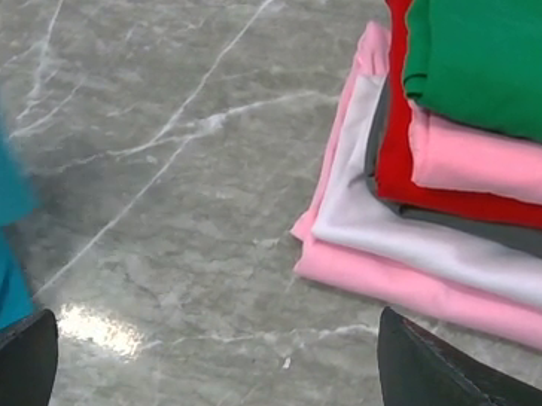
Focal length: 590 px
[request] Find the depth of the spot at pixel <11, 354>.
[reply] 0.113 m
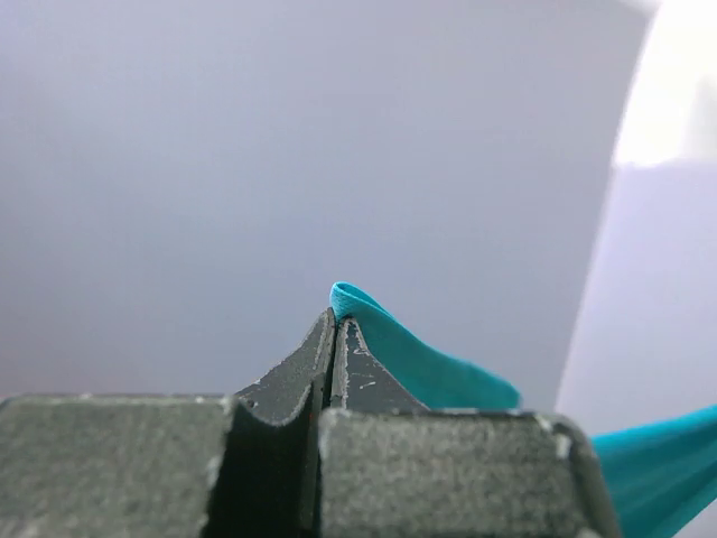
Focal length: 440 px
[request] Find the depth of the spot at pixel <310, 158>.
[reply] 0.754 m
